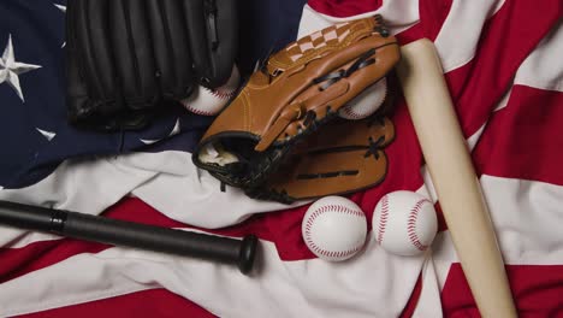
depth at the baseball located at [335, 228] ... 109.5 cm
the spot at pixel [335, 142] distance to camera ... 117.4 cm
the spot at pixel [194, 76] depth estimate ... 112.9 cm
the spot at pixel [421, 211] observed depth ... 108.7 cm
